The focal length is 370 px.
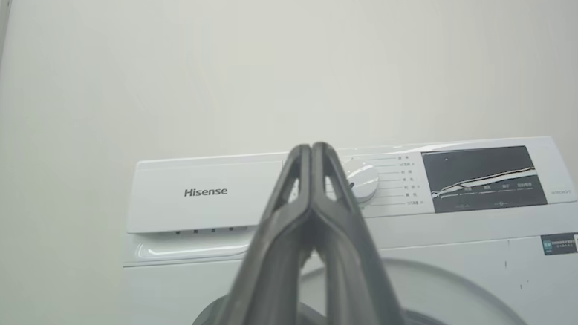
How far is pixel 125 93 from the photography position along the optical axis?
1.07m

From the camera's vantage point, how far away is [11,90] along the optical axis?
107.3 centimetres

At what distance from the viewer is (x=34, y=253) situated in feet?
3.38

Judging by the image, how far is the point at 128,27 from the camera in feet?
3.57

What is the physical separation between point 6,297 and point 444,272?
1.11m

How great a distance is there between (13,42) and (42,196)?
46.7 centimetres

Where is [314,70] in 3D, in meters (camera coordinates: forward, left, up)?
(1.077, -0.076, 0.277)

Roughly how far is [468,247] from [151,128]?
2.909 ft

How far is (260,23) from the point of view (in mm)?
1092

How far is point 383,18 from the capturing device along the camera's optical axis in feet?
3.58

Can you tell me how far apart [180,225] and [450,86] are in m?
0.92

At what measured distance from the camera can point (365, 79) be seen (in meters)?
1.07

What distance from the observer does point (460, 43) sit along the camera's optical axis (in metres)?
1.08

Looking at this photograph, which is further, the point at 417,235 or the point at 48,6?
the point at 48,6

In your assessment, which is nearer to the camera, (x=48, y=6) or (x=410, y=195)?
(x=410, y=195)

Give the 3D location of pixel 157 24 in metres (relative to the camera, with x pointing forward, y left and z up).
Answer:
(1.090, 0.395, 0.414)

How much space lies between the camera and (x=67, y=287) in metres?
1.02

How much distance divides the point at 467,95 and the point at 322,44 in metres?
0.47

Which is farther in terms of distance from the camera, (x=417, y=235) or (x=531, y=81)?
(x=531, y=81)

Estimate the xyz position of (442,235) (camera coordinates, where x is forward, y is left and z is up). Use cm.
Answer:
(46.8, -19.9, -9.5)

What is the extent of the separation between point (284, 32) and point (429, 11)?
0.47 m
